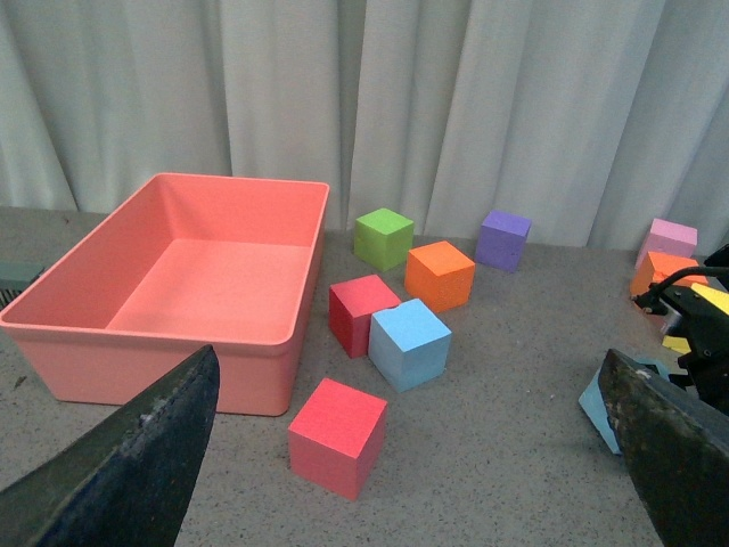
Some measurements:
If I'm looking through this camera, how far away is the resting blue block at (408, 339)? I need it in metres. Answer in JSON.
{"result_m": 0.430}

